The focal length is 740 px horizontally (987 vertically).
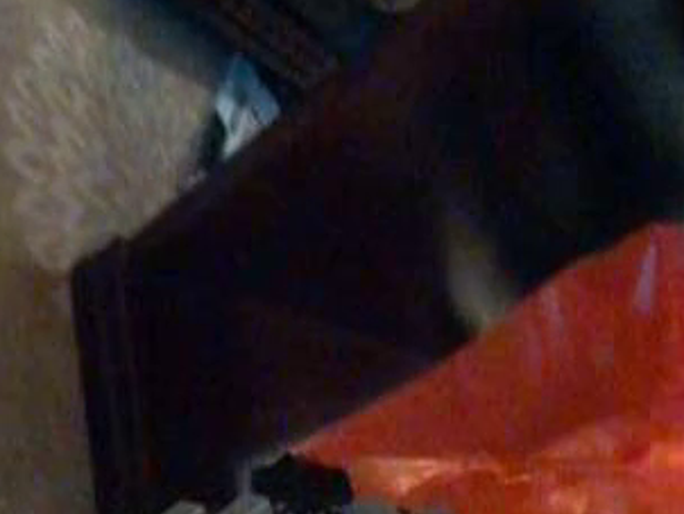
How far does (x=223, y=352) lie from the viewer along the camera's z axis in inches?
27.50

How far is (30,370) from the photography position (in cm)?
69.5

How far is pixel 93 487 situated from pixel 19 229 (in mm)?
214

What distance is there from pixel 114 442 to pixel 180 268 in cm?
14.8

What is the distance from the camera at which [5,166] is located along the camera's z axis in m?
0.746

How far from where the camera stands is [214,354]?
70.3cm

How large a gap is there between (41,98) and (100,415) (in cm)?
29.3

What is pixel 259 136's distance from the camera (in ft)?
2.319

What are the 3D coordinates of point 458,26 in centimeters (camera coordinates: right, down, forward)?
(9.6, -14.7, 63.5)

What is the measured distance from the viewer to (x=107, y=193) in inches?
34.53

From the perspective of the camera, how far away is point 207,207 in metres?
0.722

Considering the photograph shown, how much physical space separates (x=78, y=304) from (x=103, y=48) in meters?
0.313

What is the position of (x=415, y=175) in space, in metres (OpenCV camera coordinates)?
(0.060, -0.053, 0.639)

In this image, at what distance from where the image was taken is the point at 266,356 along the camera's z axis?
67.9cm

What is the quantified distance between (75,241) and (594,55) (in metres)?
0.547

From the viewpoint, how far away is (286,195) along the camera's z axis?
68.8 cm

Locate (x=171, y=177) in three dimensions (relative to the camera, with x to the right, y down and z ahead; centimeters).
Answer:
(-23.8, -8.3, 100.1)
